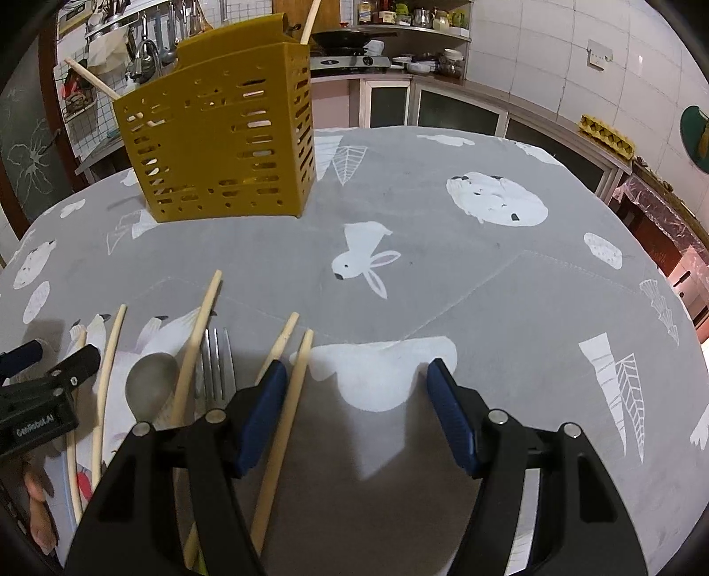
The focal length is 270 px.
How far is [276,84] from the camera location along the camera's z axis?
4.91 inches

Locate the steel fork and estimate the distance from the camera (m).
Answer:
[217,368], 0.120 m

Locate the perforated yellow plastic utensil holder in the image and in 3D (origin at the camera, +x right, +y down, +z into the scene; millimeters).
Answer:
(222, 146), at (-93, -101, 156)

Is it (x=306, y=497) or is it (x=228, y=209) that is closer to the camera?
(x=306, y=497)

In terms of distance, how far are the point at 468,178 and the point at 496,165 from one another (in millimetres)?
76

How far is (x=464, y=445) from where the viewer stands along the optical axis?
0.227 ft

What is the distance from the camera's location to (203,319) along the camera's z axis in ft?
0.43

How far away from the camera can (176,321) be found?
0.446 ft

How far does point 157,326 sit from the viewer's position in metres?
0.13

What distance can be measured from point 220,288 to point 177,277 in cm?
4.2

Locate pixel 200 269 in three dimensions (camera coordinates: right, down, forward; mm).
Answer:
(-104, -14, 162)

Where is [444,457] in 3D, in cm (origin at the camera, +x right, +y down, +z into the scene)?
(3.8, 7.1, 9.7)

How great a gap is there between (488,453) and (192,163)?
238 millimetres

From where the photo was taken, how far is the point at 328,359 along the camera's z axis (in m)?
0.13

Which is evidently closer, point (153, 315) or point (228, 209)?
point (153, 315)

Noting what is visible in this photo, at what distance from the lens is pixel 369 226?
0.617ft

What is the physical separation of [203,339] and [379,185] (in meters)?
0.18

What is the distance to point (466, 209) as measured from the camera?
20.7 cm

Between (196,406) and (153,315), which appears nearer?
(196,406)
